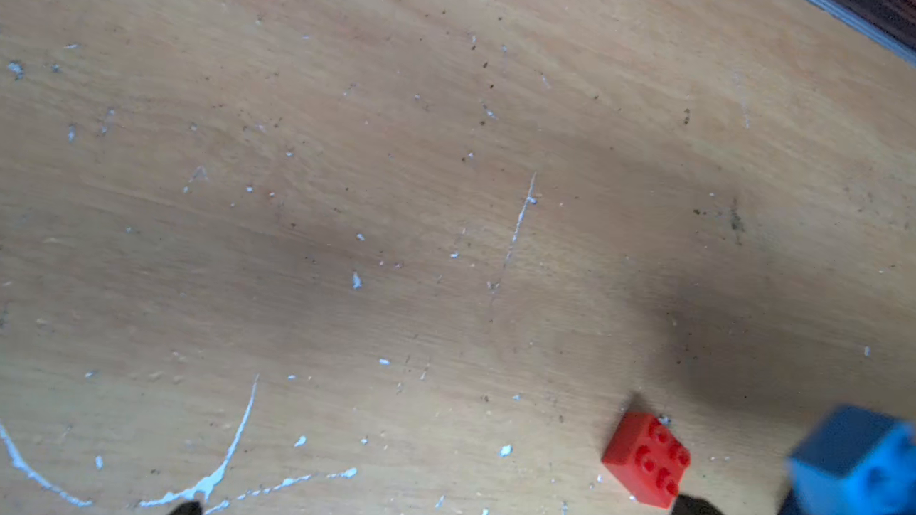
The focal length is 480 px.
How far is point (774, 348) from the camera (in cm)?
32.2
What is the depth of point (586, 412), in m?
0.260
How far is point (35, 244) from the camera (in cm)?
19.0
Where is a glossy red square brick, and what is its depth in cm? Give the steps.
Location: (646, 458)
Opposite edges: (631, 493), (664, 426)
Apparent span = √((664 − 631)² + (493 − 426)²) = 75 px
Physical span ≈ 3.7 cm
Distance from the camera = focal length × physical span ÷ apparent span = 480 × 3.7 ÷ 75 = 23.7 cm
